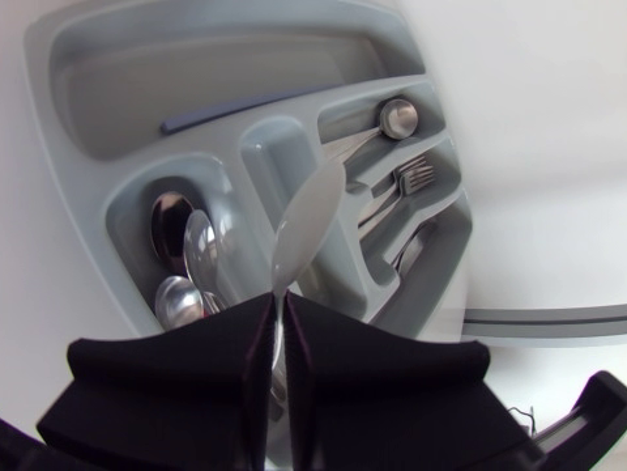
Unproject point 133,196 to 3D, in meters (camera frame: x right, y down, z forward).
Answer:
(-0.076, -0.016, 0.110)

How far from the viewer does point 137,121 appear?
125 millimetres

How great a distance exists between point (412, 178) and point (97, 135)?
29.5 cm

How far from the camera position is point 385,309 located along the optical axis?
26.3cm

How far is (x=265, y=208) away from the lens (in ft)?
0.557

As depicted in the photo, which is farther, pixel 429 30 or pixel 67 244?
pixel 429 30

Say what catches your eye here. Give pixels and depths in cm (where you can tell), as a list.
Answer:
- fork (413, 177): 31.4 cm
- pale spoon (308, 224)

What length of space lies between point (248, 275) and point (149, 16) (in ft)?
0.471

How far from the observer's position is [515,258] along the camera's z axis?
0.609m

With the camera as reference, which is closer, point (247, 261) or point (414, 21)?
point (247, 261)

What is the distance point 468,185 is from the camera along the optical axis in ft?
1.970

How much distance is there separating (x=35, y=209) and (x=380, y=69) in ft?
1.148

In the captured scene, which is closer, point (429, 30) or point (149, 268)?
point (149, 268)

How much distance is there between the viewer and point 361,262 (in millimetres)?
177

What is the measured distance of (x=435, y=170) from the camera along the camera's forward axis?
0.327 metres

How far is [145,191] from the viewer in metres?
0.116

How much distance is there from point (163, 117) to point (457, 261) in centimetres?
29.9

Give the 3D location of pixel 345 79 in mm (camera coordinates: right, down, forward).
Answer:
(34, -151, 260)
